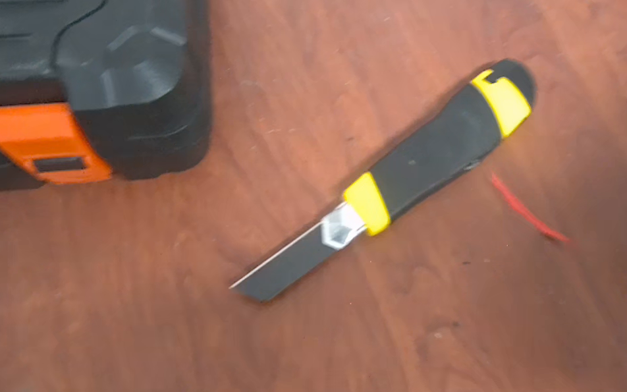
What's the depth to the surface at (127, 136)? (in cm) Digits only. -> 21.6
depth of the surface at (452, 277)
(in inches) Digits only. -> 9.5
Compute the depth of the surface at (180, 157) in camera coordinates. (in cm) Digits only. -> 24.0
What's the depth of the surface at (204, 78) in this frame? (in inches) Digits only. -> 9.2
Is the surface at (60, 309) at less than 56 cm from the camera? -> Yes
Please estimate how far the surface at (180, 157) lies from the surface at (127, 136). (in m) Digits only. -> 0.031
